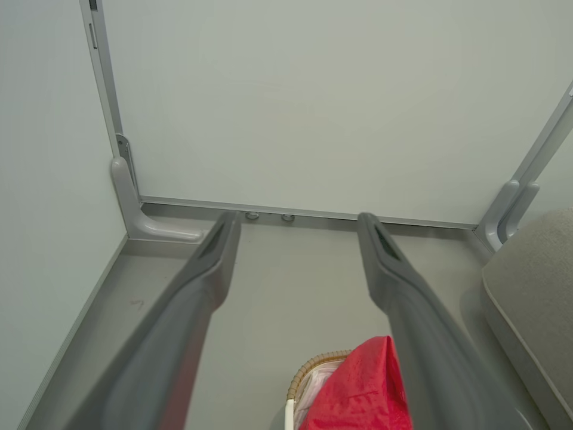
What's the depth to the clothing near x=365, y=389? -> 341 mm
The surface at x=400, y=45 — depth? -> 533 mm
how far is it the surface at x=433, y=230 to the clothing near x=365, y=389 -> 695 mm
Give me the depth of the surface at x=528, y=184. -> 746 mm
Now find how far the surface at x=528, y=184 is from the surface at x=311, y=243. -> 600 mm
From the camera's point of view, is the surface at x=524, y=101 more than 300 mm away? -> yes
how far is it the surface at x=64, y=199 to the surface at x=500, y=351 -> 844 mm
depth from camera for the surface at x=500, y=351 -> 601 mm
